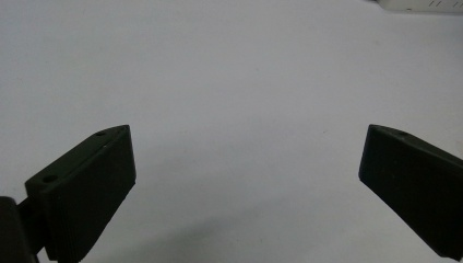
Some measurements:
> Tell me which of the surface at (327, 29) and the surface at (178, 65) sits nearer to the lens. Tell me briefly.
The surface at (178, 65), I think.
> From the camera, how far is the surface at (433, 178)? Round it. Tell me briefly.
Estimated at 7 centimetres.
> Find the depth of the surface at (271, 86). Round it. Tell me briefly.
Approximately 21 centimetres.
